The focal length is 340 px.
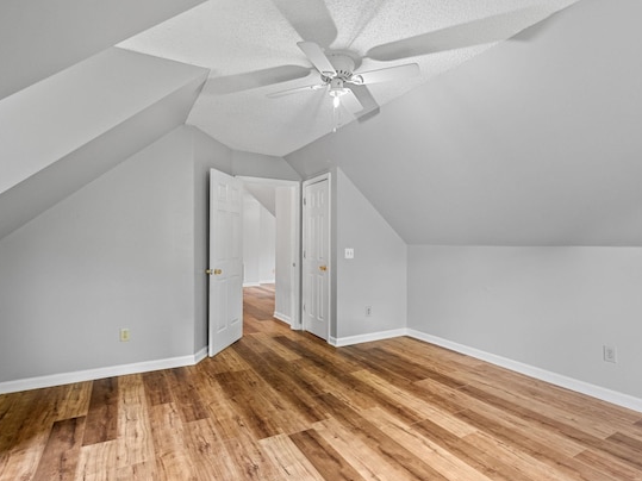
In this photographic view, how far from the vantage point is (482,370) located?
346 cm

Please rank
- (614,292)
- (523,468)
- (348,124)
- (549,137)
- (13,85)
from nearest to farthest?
(13,85) → (523,468) → (549,137) → (614,292) → (348,124)

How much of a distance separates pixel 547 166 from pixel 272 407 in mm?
2722

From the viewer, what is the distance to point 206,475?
1.85 m

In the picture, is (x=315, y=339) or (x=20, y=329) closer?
(x=20, y=329)

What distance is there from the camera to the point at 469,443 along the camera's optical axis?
7.27 feet

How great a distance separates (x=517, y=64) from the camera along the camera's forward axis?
2159mm

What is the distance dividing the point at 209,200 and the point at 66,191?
1304 mm

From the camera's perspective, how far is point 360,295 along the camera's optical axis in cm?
435

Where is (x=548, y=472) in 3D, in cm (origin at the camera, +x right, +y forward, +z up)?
(124, 197, -127)

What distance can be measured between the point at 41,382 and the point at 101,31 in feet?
9.67

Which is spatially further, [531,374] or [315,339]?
[315,339]

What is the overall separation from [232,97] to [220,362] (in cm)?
259

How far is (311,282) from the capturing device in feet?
15.5

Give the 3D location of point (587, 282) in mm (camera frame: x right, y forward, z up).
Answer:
(2237, 3014, -352)

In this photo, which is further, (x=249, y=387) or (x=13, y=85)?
(x=249, y=387)

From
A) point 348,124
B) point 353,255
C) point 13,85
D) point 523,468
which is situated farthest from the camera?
point 353,255

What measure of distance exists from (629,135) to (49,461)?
3892 mm

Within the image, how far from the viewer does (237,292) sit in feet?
13.9

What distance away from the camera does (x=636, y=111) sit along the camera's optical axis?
201 centimetres

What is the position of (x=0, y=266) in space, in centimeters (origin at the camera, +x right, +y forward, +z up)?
(-265, 273, -21)

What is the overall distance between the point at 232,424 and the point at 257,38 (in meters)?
2.50

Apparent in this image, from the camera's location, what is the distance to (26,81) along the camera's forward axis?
141 cm
